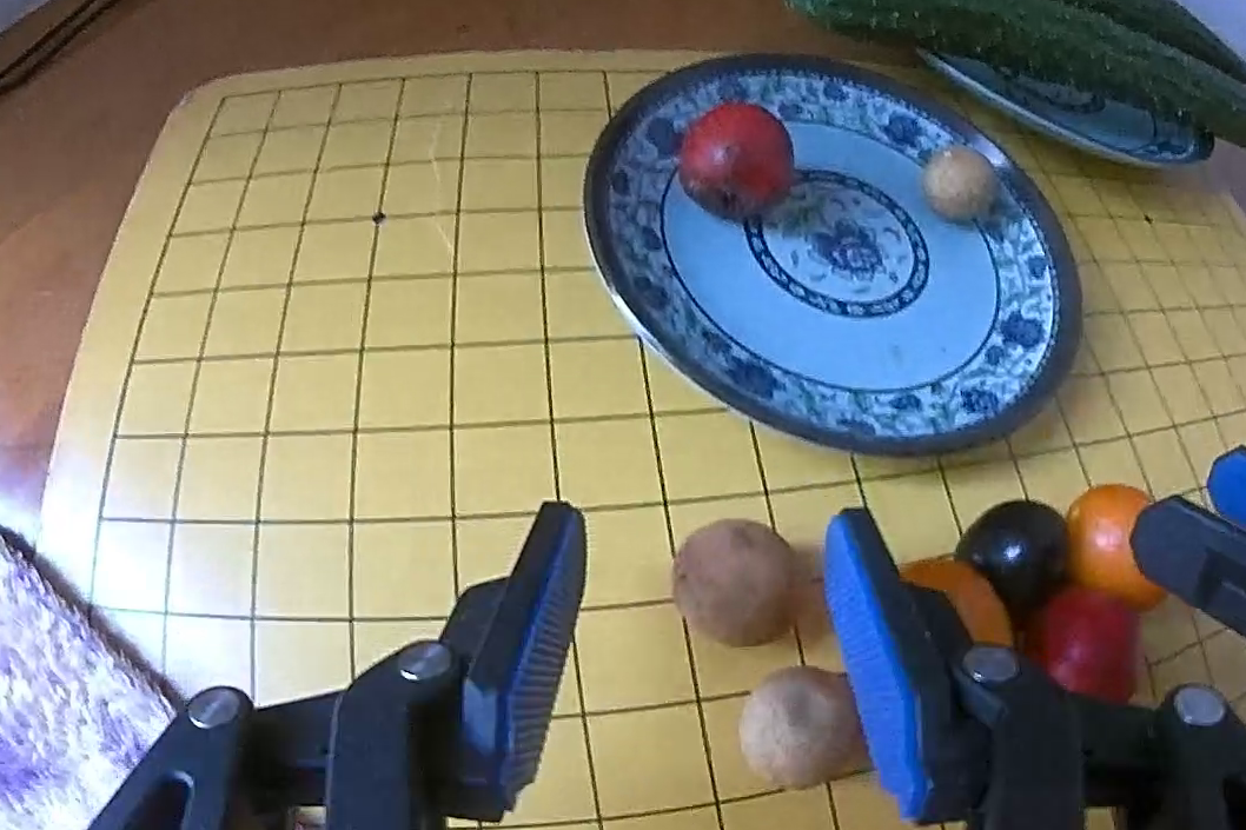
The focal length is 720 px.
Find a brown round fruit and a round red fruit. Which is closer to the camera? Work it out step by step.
Brown round fruit: at (733, 573), depth ≈ 12.7 cm
Round red fruit: at (733, 159), depth ≈ 18.2 cm
Compare the depths: 12.7 < 18.2
Answer: brown round fruit
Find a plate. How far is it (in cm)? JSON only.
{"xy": [863, 324], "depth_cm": 19.0}
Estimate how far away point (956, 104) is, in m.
0.269
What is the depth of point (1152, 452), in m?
0.188
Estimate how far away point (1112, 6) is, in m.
0.286
